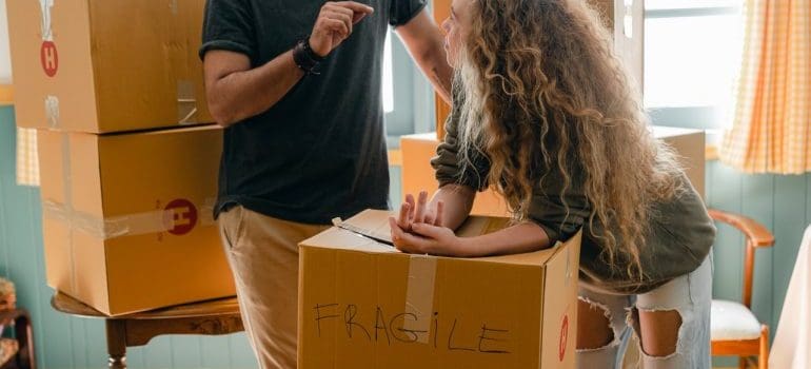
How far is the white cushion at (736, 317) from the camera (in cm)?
298.6
